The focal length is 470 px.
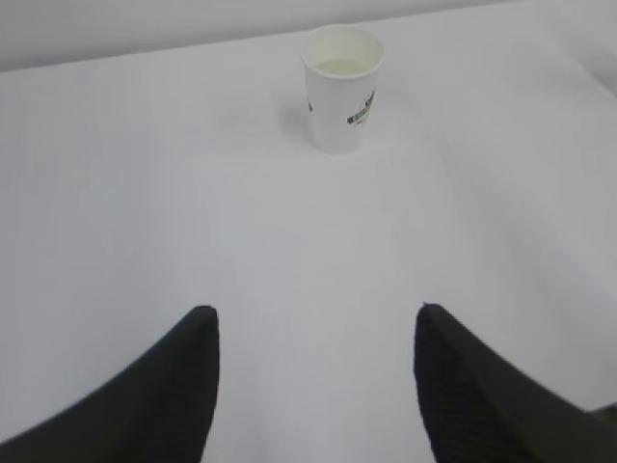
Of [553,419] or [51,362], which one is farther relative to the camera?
[51,362]

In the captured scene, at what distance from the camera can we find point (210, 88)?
60.5cm

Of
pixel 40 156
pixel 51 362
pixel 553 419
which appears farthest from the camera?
pixel 40 156

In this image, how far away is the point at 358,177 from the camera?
0.507m

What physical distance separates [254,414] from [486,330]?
0.656 ft

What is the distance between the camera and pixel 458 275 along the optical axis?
43.1 cm

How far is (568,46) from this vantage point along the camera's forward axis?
65.3cm

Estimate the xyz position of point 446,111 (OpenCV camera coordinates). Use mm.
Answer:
(166, -126, 573)

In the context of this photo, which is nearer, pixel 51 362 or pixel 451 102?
pixel 51 362

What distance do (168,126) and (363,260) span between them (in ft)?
0.946

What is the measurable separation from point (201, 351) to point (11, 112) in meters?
0.604

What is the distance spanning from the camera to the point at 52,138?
21.64 inches

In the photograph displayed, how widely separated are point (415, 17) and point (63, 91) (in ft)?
1.623

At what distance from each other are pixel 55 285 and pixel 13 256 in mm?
60

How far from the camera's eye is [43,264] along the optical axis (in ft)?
1.456

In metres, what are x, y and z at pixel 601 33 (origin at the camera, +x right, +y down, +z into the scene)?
(0.412, -0.257, 0.674)

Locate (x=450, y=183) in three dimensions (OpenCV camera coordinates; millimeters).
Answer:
(150, -34, 501)

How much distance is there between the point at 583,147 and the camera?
53.3cm

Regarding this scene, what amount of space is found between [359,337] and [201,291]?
0.144 m

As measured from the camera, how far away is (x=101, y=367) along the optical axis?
1.255 feet

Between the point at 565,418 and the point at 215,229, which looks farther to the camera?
the point at 215,229

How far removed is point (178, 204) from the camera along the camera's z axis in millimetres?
488

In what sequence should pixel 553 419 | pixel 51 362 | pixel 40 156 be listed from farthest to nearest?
1. pixel 40 156
2. pixel 51 362
3. pixel 553 419
